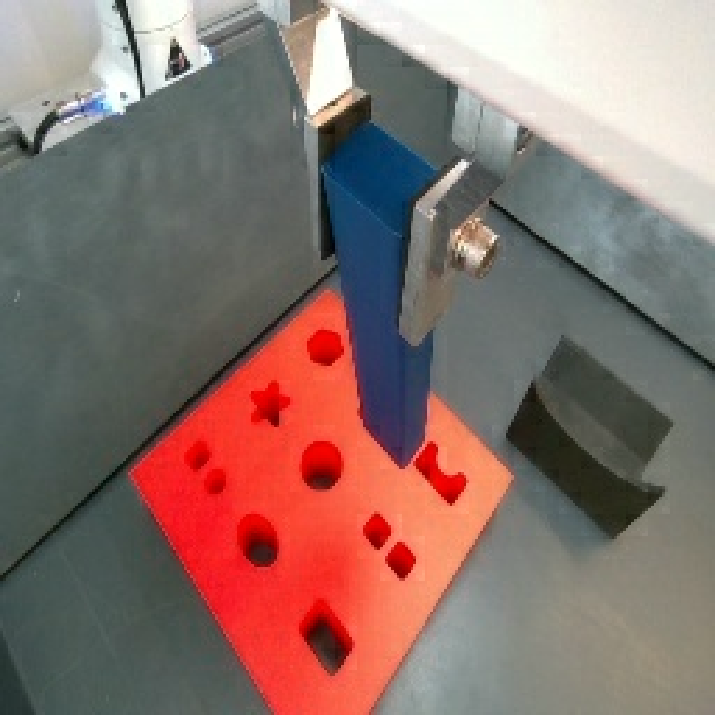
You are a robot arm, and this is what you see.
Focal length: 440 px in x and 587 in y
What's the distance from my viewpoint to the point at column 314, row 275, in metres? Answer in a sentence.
From where the picture was taken, the point at column 314, row 275 is about 0.525 m away.

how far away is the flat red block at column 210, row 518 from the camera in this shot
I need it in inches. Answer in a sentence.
In this image, the depth of the flat red block at column 210, row 518 is roughly 13.4 in.

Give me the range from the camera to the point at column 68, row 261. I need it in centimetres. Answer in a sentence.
The point at column 68, row 261 lies at roughly 37.4 cm from the camera.

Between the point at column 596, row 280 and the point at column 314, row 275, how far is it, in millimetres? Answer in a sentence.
The distance from the point at column 314, row 275 to the point at column 596, row 280 is 356 mm.

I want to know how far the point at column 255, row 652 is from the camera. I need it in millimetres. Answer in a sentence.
From the lens, the point at column 255, row 652 is about 300 mm away.

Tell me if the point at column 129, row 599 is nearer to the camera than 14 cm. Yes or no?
no

